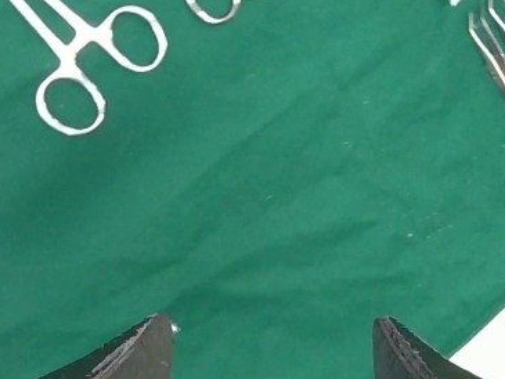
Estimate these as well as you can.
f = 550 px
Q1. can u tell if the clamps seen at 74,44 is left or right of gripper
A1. The answer is left.

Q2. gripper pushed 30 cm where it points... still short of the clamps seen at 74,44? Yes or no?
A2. No

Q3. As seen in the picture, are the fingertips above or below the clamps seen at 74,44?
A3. The fingertips appear below the clamps seen at 74,44 in the picture.

